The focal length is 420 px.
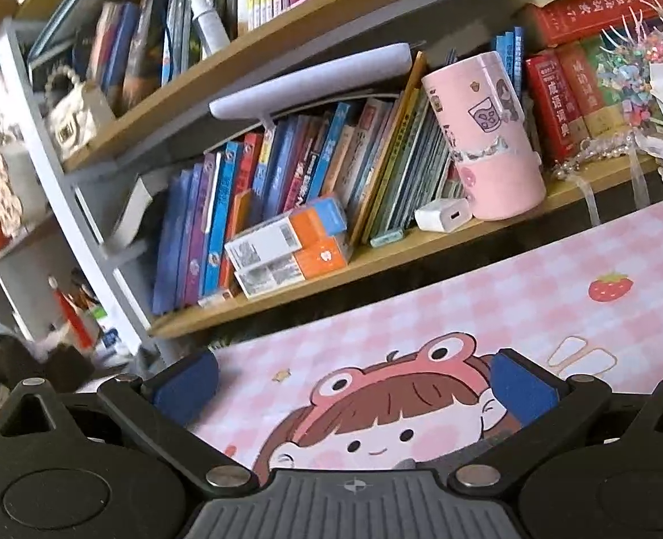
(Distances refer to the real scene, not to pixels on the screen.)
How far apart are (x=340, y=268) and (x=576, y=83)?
389mm

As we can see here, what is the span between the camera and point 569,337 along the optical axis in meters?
0.258

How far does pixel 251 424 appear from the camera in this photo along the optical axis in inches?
13.57

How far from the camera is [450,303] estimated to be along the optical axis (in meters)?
0.385

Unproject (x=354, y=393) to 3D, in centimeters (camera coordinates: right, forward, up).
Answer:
(1.8, 32.4, -9.7)

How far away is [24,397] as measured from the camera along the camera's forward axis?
0.069m

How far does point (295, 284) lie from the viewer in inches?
20.41

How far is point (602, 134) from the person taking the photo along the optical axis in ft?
1.489

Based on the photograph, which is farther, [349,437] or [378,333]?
[378,333]

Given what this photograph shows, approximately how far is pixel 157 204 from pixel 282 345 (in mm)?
291

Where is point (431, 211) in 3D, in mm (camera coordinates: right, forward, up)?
(107, 445, 62)

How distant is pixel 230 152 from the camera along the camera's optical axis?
54.0 centimetres

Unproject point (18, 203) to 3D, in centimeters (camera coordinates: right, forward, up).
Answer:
(-50.2, 53.9, 9.8)

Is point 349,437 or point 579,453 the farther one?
point 349,437

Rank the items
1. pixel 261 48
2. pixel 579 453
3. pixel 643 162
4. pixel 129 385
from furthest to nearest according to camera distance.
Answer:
1. pixel 261 48
2. pixel 643 162
3. pixel 129 385
4. pixel 579 453

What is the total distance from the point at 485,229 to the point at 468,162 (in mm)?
77

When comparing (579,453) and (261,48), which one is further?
(261,48)

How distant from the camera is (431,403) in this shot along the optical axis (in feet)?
0.895

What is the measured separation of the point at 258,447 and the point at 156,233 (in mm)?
446

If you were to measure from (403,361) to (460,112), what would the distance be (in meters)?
0.235

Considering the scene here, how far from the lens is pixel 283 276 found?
52.0 centimetres

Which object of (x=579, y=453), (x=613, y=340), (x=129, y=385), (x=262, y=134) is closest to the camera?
(x=579, y=453)

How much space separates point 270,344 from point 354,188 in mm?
213
